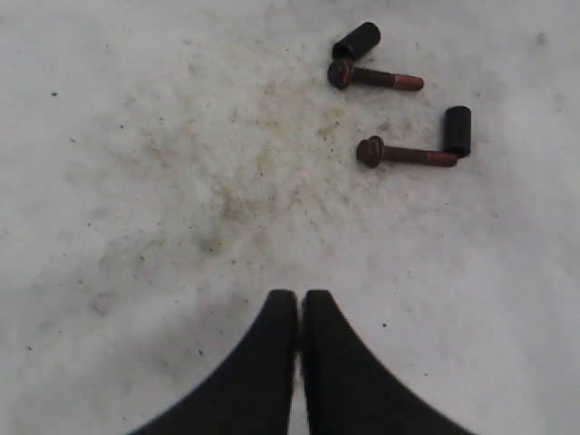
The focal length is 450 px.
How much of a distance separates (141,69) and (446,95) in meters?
0.213

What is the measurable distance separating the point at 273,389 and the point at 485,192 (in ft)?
0.901

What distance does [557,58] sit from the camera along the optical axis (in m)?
0.397

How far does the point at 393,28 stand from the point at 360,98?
0.253 ft

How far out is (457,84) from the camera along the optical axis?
1.112 feet

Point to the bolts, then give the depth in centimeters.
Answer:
[406, 155], 28.3 centimeters

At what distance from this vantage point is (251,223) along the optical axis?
23.9cm

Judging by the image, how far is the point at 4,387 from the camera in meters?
0.177

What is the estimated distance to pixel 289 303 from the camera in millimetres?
107

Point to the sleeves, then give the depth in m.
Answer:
(456,130), 0.302 m

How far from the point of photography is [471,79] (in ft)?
1.137

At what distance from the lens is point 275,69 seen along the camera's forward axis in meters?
0.284

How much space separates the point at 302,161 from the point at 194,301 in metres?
0.102

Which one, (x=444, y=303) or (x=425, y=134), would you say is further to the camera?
(x=425, y=134)

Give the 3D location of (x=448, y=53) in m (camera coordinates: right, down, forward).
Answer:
(0.122, -0.112, 0.349)

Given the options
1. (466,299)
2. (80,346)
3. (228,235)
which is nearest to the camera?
(80,346)

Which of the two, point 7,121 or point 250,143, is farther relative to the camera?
point 250,143

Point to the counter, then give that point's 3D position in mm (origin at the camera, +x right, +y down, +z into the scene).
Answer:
(136, 136), at (-81, -32, 234)

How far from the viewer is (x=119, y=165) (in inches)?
8.88

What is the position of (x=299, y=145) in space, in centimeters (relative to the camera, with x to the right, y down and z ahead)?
(0.5, -3.2, 26.9)
